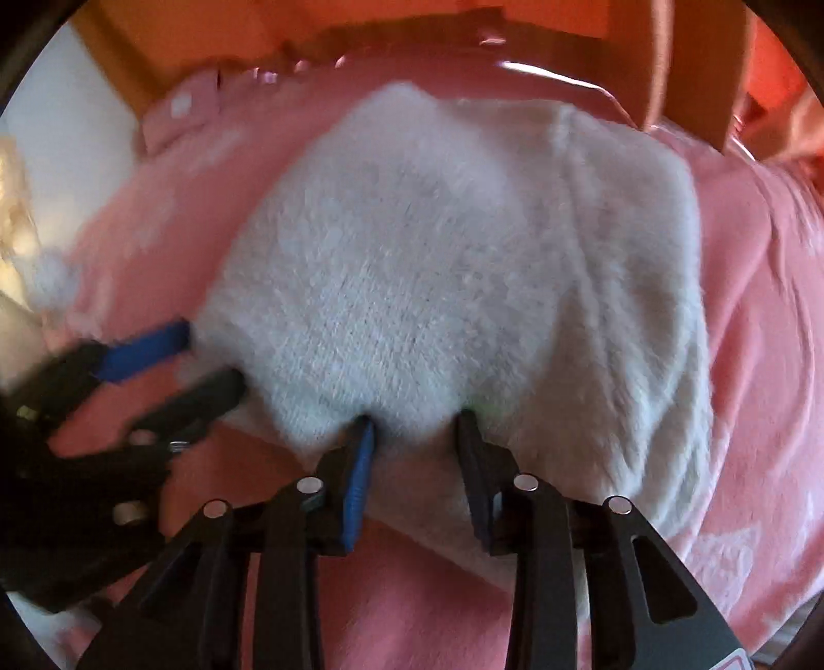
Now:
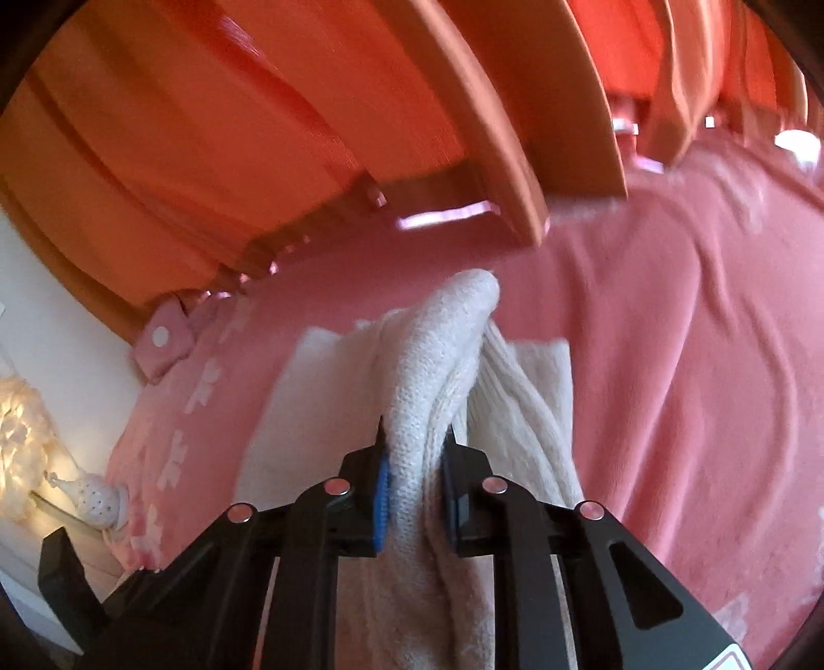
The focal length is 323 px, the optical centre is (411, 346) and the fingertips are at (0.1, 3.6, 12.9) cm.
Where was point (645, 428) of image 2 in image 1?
[724, 312]
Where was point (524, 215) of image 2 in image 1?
[645, 104]
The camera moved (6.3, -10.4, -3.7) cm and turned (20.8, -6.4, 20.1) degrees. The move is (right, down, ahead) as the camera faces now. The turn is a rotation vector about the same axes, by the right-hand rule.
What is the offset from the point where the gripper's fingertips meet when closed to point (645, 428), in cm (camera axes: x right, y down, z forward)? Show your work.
In image 1: (724, 312)
Lens distortion: too large to triangulate
Depth by eye ≈ 16.3 cm
Right of the camera ≈ 15.0 cm
Down from the camera ≈ 5.2 cm
Offset = (right, down, depth) − fingertips = (15.0, 5.2, 16.3) − (0.1, 3.6, 12.9) = (14.9, 1.6, 3.4) cm
Between the fingers? no
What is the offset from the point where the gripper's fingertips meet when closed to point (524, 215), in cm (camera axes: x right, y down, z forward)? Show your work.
In image 1: (645, 104)
Lens distortion: too large to triangulate
Depth by eye ≈ 29.1 cm
Right of the camera ≈ 11.2 cm
Down from the camera ≈ -13.1 cm
Offset = (right, down, depth) − fingertips = (11.2, -13.1, 29.1) − (0.1, 3.6, 12.9) = (11.1, -16.7, 16.2) cm
Between the fingers? no
